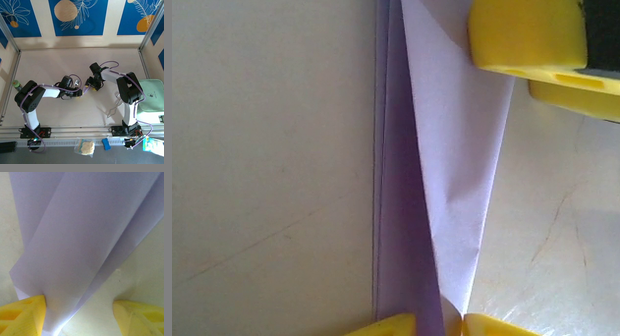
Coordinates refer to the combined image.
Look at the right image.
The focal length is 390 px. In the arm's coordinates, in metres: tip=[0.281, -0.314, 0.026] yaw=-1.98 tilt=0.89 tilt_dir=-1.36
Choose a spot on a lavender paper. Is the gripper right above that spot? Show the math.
Lavender paper: at (452, 151)
Spot straight below the gripper: (418, 327)
Offset right in the picture ≈ 0.011 m
Offset up in the picture ≈ 0.046 m
Picture right, in the arm's axes = (cos(yaw), sin(yaw)) = (cos(-1.98), sin(-1.98)) = (-0.398, -0.917)
Picture up, in the arm's axes = (-sin(yaw), cos(yaw)) = (0.917, -0.398)
Move = offset right * picture right + offset up * picture up = 0.011 * (-0.398, -0.917) + 0.046 * (0.917, -0.398) = (0.038, -0.028) m
Goal = tip + move = (0.281, -0.314) + (0.038, -0.028) = (0.319, -0.342) m
Distance to move = sqrt(0.038^2 + (-0.028)^2) = 0.047 m
Lined up (within 0.02 m)? 0.047 >= 0.02, so no
